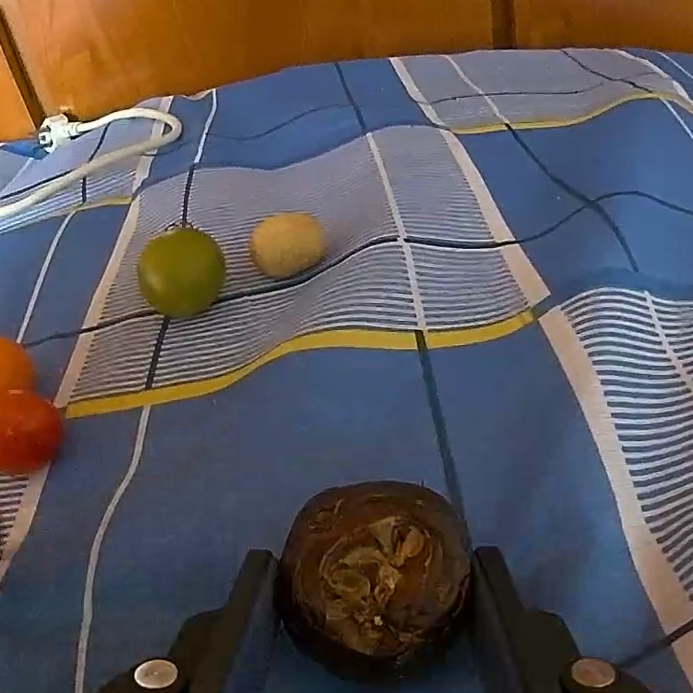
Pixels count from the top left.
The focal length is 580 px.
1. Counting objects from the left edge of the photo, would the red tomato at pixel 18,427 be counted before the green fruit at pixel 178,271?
yes
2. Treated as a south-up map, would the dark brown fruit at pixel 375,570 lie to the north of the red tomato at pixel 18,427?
yes
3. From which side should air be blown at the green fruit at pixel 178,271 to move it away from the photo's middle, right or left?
right
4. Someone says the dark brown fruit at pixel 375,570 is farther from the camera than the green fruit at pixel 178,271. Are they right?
no
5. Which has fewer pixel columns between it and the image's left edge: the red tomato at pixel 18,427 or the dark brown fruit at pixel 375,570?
the red tomato
